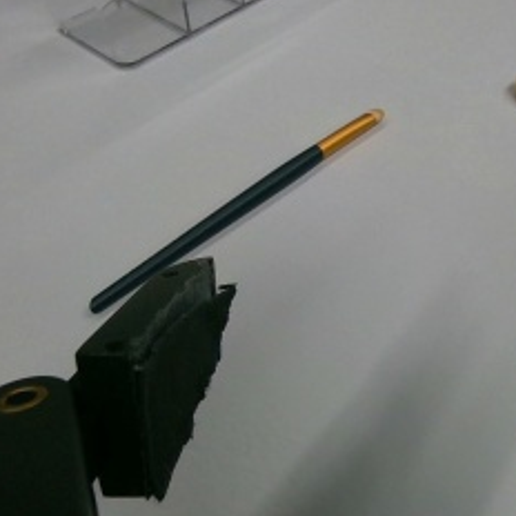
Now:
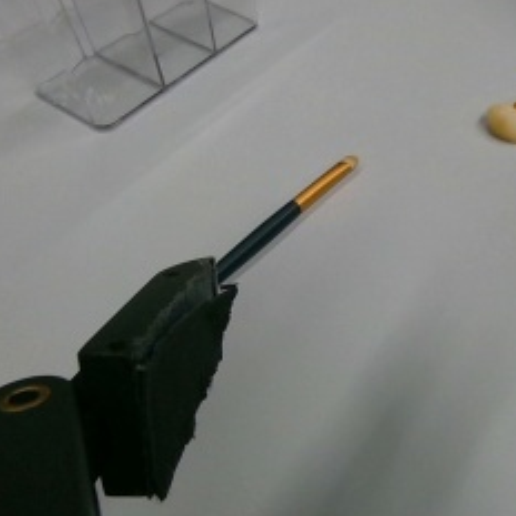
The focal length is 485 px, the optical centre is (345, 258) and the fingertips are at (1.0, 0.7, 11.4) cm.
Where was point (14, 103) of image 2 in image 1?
[36, 36]
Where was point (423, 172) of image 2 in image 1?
[450, 131]
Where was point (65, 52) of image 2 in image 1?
out of view
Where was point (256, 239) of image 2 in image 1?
[273, 181]
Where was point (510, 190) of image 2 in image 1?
out of view
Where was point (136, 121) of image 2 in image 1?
[159, 62]
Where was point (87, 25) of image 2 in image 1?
out of view
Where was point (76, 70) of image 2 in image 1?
[103, 10]
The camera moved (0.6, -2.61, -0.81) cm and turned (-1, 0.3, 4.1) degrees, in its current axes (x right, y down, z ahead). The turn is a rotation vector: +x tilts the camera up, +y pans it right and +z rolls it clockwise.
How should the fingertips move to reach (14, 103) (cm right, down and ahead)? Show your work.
Same point in image 1: (36, 36)
Lens distortion: small
With the camera's turn undone = (36, 36) rotated by (1, -0.3, -4.1) degrees = (14, 48)
Disparity in y = 48 − 103 = -55 px
Pixels from centre = 48 − 258 = -210 px
Depth = (focal length × move down − pixels from centre × move ahead) / disparity = (485 × (-2.61) − (-210) × (-0.81)) / (-55) = (-1265.85 − 170.1) / (-55) = -1435.95 / (-55) = 26.1 cm
Right of the camera ≈ -18.0 cm
Down from the camera ≈ -8.5 cm
Offset = (right, down, depth) − fingertips = (-18.0, -8.5, 26.1) − (1.0, 0.7, 11.4) = (-19.0, -9.2, 14.7) cm
Between the fingers? no
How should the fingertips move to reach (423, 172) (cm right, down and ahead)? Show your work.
Same point in image 1: (450, 131)
Lens distortion: small
With the camera's turn undone = (450, 131) rotated by (1, -0.3, -4.1) degrees = (438, 115)
Disparity in y = 115 − 172 = -57 px
Pixels from centre = 115 − 258 = -143 px
Depth = (focal length × move down − pixels from centre × move ahead) / disparity = (485 × (-2.61) − (-143) × (-0.81)) / (-57) = (-1265.85 − 115.83) / (-57) = -1381.68 / (-57) = 24.2 cm
Right of the camera = (x − centre x) × depth / focal length = (423 − 345) × 24.2 / 485 = 3.9 cm
Down from the camera = (y − centre y) × depth / focal length = (172 − 258) × 24.2 / 485 = -4.3 cm
Offset = (right, down, depth) − fingertips = (3.9, -4.3, 24.2) − (1.0, 0.7, 11.4) = (2.9, -5.0, 12.8) cm
Between the fingers? no
